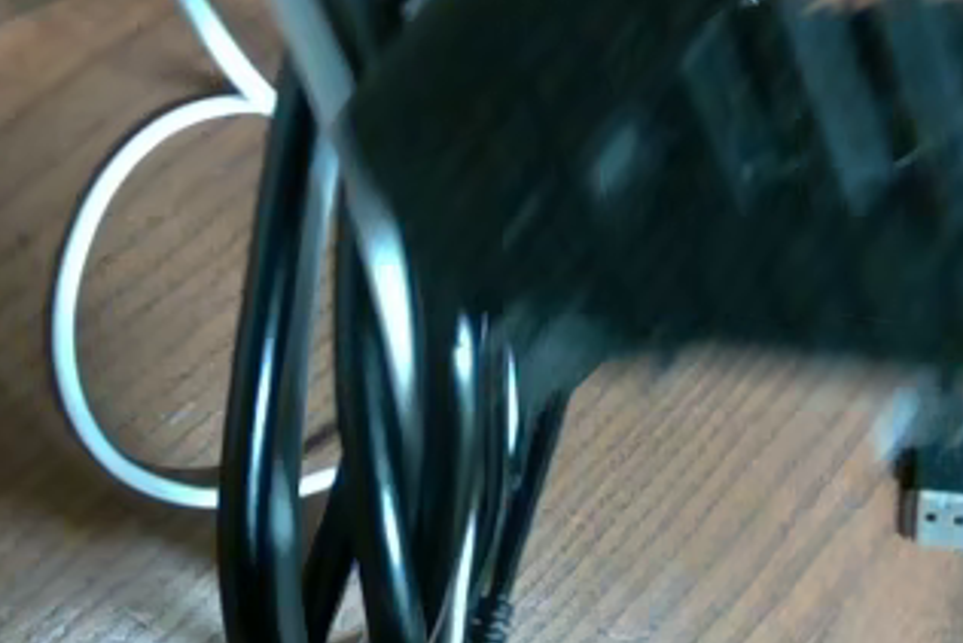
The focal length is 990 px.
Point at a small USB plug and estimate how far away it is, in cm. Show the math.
Position in the image: (943, 479)
Edge pixels: (946, 440), (946, 547)
Size in the image = 547 - 440 = 107 px
True size ≈ 2.6 cm
Depth = focal length × true size / size in the image = 990 × 2.6 / 107 = 24.1 cm
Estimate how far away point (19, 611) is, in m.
0.148
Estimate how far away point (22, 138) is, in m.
0.154
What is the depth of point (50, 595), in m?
0.150
